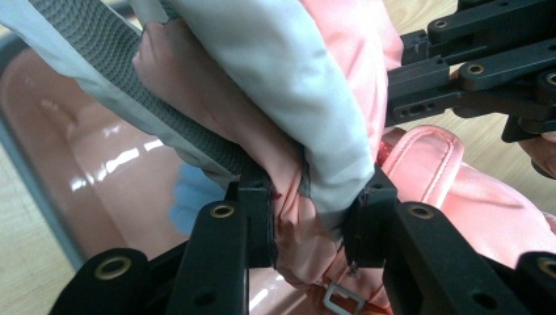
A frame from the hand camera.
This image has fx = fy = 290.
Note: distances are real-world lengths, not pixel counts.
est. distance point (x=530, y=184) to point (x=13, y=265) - 21.1 inches
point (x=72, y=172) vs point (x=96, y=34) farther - Point (x=72, y=172)
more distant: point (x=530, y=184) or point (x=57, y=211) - Point (x=530, y=184)
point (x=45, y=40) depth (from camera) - 2.9 inches
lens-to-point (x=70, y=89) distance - 8.2 inches
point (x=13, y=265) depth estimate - 7.7 inches
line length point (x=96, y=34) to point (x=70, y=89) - 6.5 inches
